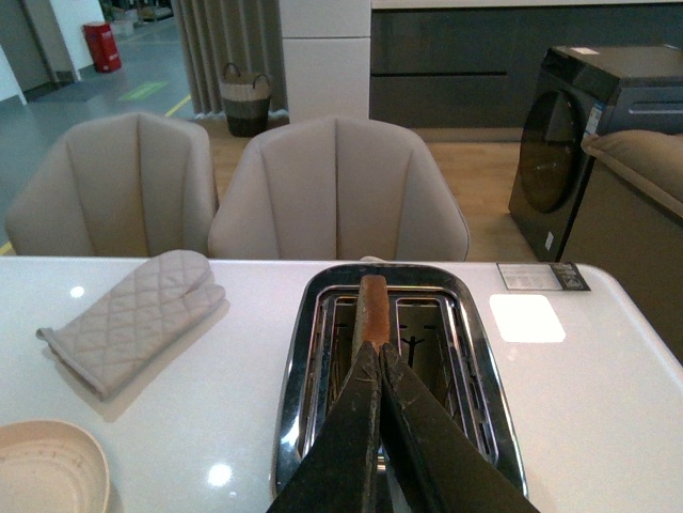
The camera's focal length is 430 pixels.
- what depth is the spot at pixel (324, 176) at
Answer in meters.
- The depth is 0.872 m.
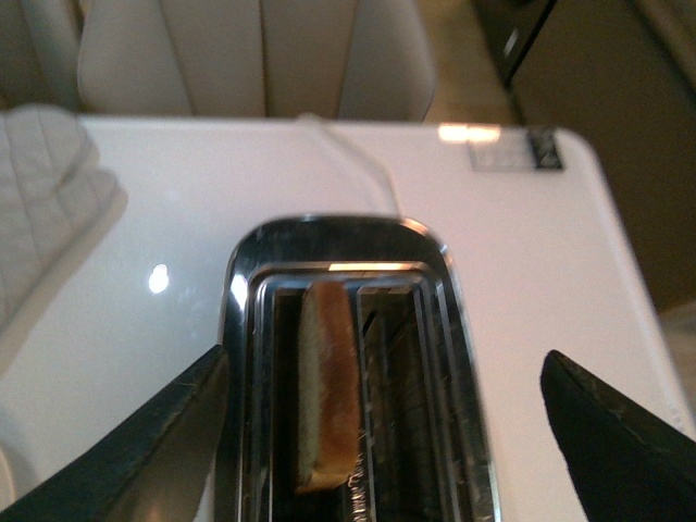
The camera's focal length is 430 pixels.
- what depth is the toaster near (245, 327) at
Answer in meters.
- The depth is 0.258 m.
